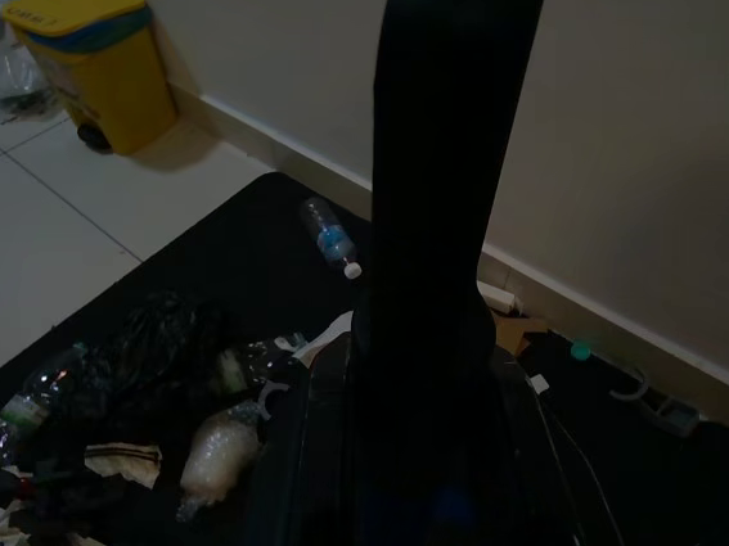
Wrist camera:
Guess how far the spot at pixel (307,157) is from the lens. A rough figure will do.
Its depth is about 40 inches.
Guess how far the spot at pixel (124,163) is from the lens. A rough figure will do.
Its depth is about 46 inches.
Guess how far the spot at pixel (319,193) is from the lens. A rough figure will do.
Its depth is about 42 inches.
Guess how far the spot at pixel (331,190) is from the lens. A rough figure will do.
Its depth is about 40 inches.
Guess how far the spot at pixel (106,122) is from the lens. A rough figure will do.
Its depth is about 43 inches.
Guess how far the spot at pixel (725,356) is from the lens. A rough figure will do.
Its depth is about 27 inches.
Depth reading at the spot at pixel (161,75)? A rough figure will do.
Somewhere near 45 inches.
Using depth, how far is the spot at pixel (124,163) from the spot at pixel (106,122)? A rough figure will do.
4 inches
